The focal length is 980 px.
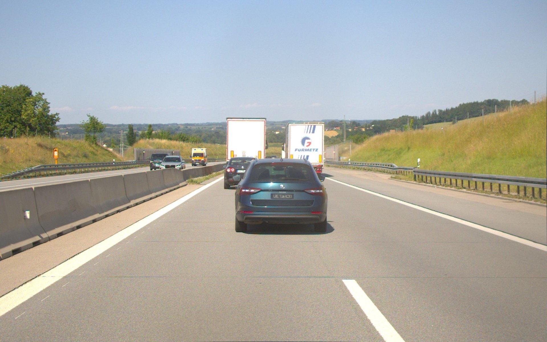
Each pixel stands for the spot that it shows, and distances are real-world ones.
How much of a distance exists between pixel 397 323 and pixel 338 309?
38.5 inches

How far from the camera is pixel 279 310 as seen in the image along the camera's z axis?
964cm

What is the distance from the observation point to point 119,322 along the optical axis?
29.4 ft

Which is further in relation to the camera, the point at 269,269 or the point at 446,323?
the point at 269,269

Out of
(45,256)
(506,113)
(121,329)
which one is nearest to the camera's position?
(121,329)

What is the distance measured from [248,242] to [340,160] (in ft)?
171

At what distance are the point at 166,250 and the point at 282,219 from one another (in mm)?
2269

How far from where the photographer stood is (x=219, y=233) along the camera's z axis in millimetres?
19064

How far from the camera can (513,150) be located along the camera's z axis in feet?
167

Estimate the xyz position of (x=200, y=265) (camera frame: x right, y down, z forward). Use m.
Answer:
(-0.99, 1.36, 13.60)

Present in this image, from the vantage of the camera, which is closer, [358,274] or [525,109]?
[358,274]

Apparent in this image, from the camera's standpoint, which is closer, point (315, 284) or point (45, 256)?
point (315, 284)

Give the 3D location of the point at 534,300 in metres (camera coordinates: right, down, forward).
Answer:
(2.81, 1.41, 10.45)

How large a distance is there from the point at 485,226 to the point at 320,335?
13701mm

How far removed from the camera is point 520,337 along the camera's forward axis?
27.0ft

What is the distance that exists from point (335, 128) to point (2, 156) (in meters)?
28.5

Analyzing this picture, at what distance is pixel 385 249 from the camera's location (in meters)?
16.0

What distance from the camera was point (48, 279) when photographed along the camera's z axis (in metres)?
12.0

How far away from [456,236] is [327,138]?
5055cm

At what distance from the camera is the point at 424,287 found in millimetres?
11502

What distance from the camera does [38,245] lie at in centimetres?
1636

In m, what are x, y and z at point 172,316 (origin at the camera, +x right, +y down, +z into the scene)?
(-0.94, 1.40, 9.23)

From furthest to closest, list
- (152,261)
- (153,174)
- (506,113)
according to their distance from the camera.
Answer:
(506,113) → (153,174) → (152,261)
